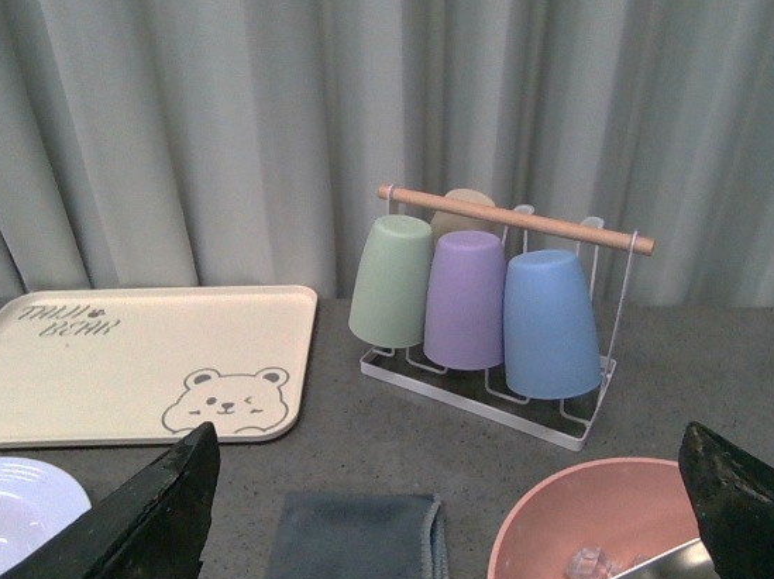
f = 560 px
Operator: Tell me how far into the scene the green cup at (387,317) sits, measured from the camera. (in inches) Leave out the unit.
Robot: 19.9
Operator: Sideways adjustment for the green cup at (387,317) in inches? Leave out the unit. Positive means right.
Robot: -0.6
